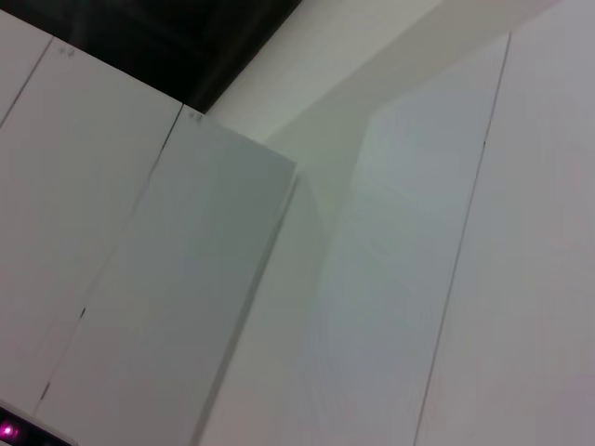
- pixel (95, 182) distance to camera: 1425 mm
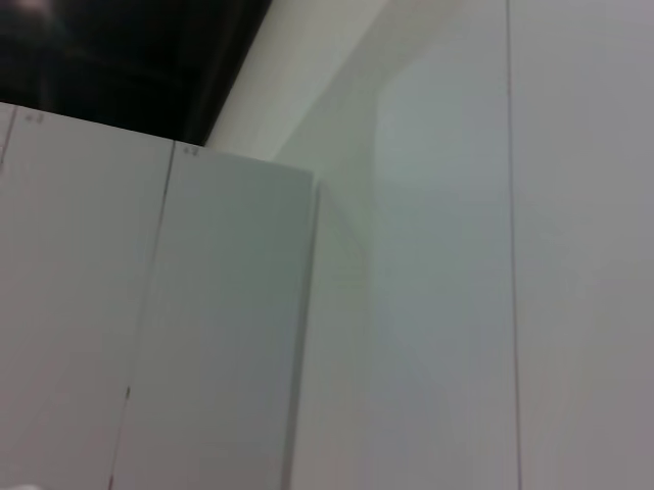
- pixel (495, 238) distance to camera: 803 mm
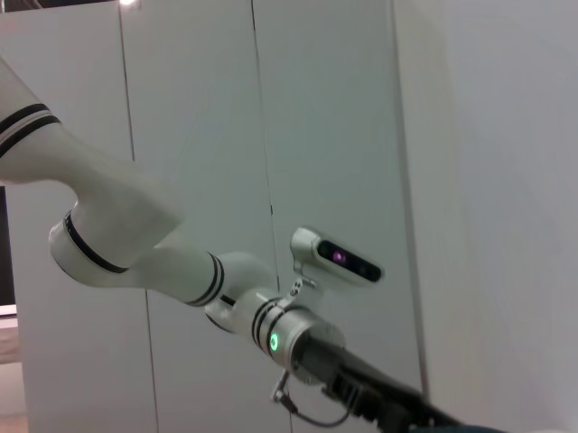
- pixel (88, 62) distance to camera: 1493 mm
